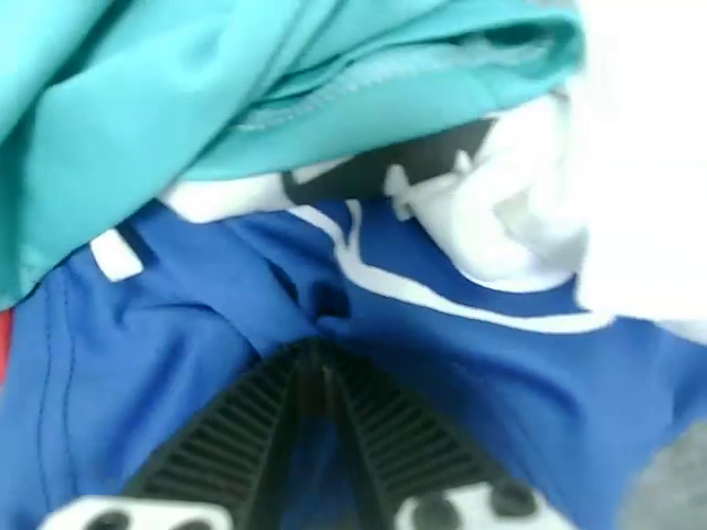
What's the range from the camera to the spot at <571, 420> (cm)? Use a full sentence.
Along the camera's viewing axis, the spot at <571, 420> is 12.8 cm out.

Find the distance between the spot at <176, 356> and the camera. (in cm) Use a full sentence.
In this image, the depth of the spot at <176, 356> is roughly 12.8 cm.

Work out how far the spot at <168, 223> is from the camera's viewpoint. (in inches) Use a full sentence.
The spot at <168, 223> has a depth from the camera of 5.1 in.

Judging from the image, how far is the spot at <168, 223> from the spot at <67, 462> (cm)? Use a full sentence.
The vector from the spot at <168, 223> to the spot at <67, 462> has a length of 6.4 cm.

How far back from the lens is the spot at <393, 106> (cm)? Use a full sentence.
The distance from the camera to the spot at <393, 106> is 9.8 cm.

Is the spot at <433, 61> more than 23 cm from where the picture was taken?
No.

